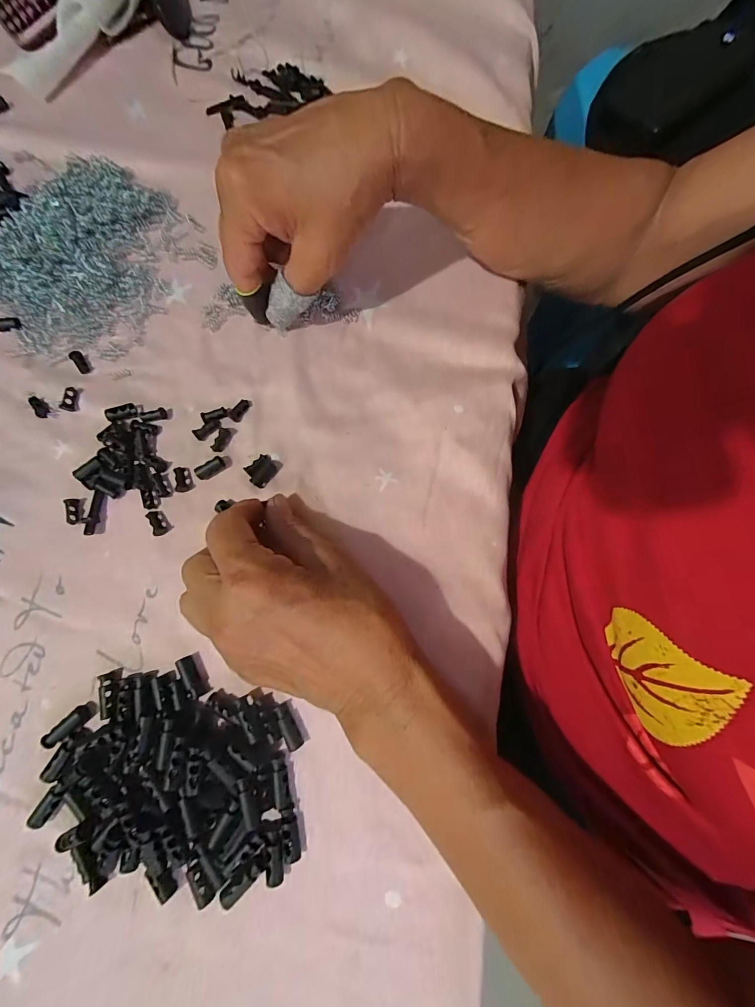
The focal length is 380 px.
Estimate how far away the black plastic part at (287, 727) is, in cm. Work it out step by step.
Edges: (280, 703), (297, 750)
True size ≈ 2.8 cm
Apparent size = √((297 - 280)² + (750 - 703)²) = 50 px
Distance from the camera = focal length · true size / apparent size = 380 · 2.8 / 50 = 21.3 cm
